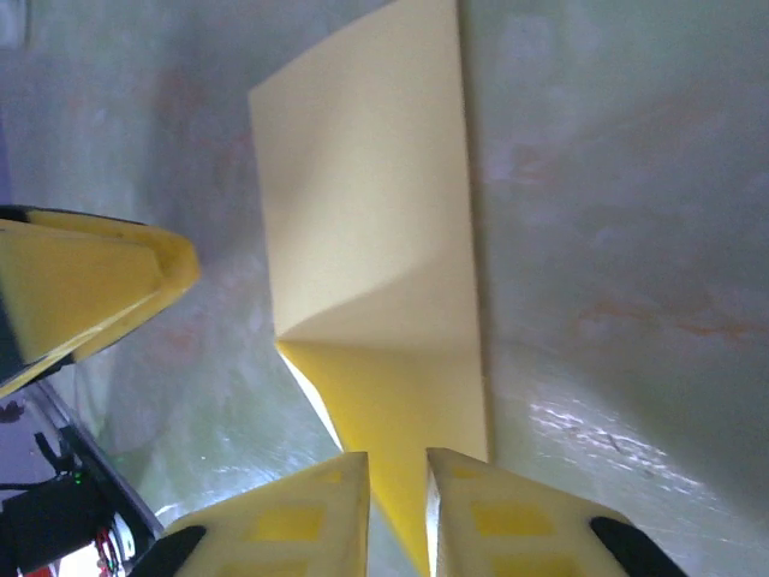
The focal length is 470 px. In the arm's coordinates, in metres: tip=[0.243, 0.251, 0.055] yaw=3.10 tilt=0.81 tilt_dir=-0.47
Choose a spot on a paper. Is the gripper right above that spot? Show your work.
Paper: at (358, 123)
Going straight down, the gripper lands at: (506, 410)
Gap right in the picture ~ -0.049 m
Gap up in the picture ~ 0.080 m
Picture right, in the arm's axes = (cos(yaw), sin(yaw)) = (cos(3.10), sin(3.10)) = (-0.999, 0.042)
Picture up, in the arm's axes = (-sin(yaw), cos(yaw)) = (-0.042, -0.999)
Move = gap right * picture right + gap up * picture up = -0.049 * (-0.999, 0.042) + 0.080 * (-0.042, -0.999) = (0.046, -0.082) m
Goal = tip + move = (0.243, 0.251) + (0.046, -0.082) = (0.289, 0.169) m
Length of the move = sqrt(0.046**2 + (-0.082)**2) = 0.094 m
Lined up (within 0.02 m)? 0.094 >= 0.02, so no
